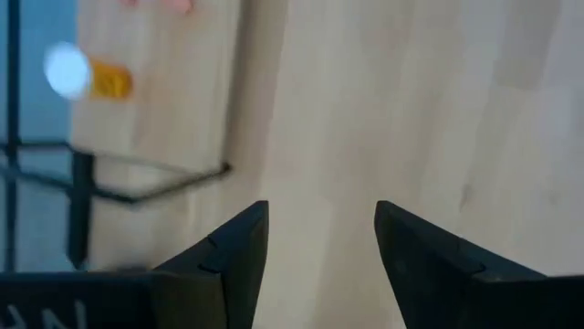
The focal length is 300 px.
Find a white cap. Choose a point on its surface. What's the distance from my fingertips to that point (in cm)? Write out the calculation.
Where the fingertips would meet: pixel (322, 219), depth ~ 11.0 cm
White cap: pixel (67, 67), depth ~ 27.8 cm
Ahead = object depth - fingertip depth = 27.8 - 11.0 = 16.8 cm
Right of the fingertips ~ -22.5 cm
Down from the fingertips ~ -11.4 cm
Distance = sqrt(ahead**2 + right**2 + down**2) = sqrt(16.8**2 + (-22.5)**2 + (-11.4)**2) = 30.3 cm
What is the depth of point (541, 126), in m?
0.313
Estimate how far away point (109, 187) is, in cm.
40.9
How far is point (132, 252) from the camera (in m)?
0.413
